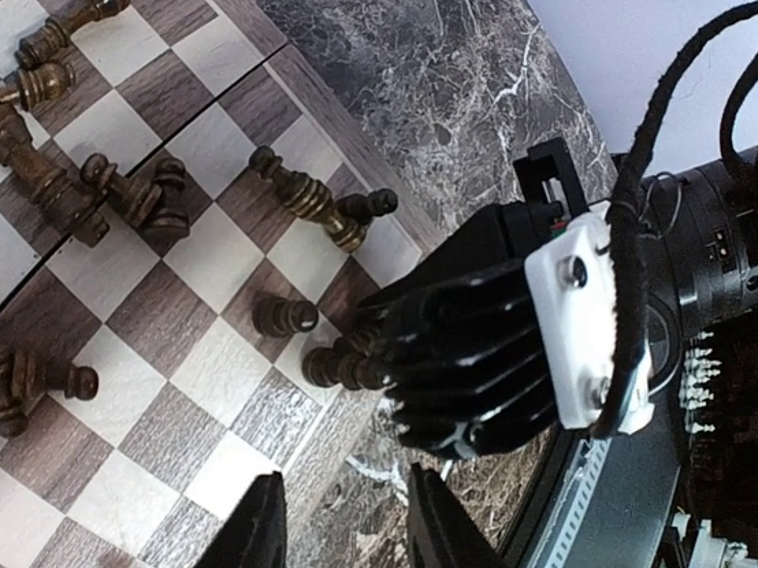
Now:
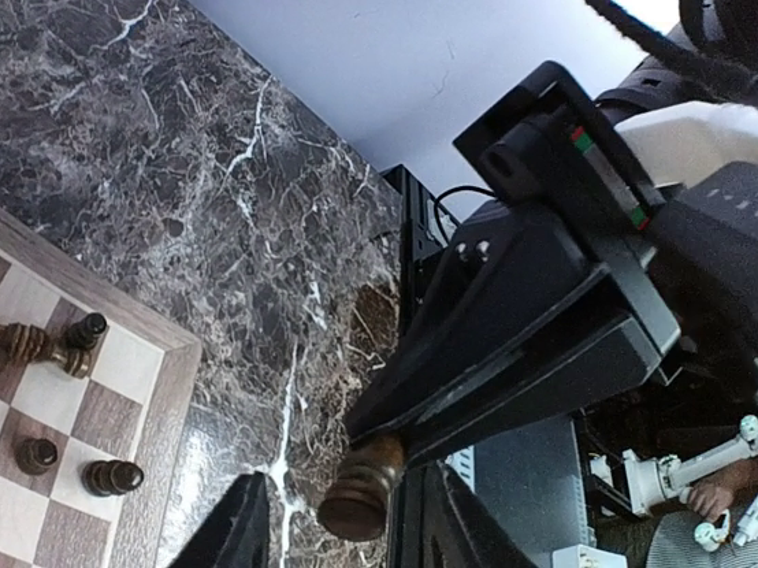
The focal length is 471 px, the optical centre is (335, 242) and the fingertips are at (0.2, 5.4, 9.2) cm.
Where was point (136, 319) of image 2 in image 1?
[405, 210]
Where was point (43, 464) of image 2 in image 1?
[297, 328]
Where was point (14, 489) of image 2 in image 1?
[241, 344]
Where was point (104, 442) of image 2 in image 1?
[344, 324]
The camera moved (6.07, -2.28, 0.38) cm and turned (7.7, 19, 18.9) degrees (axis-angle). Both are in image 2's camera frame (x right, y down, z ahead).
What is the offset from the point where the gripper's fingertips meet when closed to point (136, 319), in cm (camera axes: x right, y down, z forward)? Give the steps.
Match in image 1: (405, 210)
Lens distortion: too large to triangulate
Depth ≈ 22.9 cm
Right of the camera ≈ -10.4 cm
Down from the camera ≈ 4.0 cm
Offset = (right, down, depth) − fingertips = (-10.4, 4.0, 22.9) − (0.2, 5.4, 9.2) = (-10.6, -1.4, 13.7) cm
Between the fingers? no
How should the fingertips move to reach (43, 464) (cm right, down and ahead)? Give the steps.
Match in image 1: (297, 328)
Lens distortion: too large to triangulate
Depth ≈ 13.9 cm
Right of the camera ≈ -11.0 cm
Down from the camera ≈ 8.3 cm
Offset = (right, down, depth) − fingertips = (-11.0, 8.3, 13.9) − (0.2, 5.4, 9.2) = (-11.2, 2.9, 4.7) cm
Between the fingers? no
